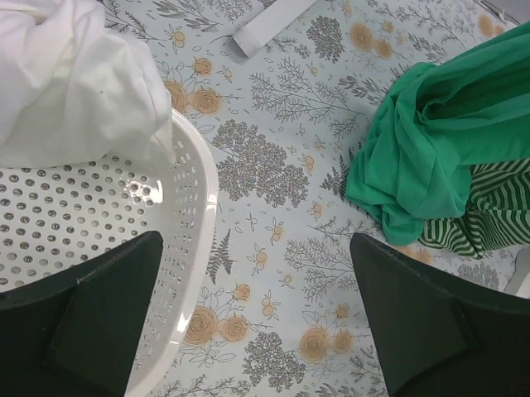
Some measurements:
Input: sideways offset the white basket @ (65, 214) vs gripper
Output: 17.4 cm left
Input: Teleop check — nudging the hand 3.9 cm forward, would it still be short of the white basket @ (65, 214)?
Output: yes
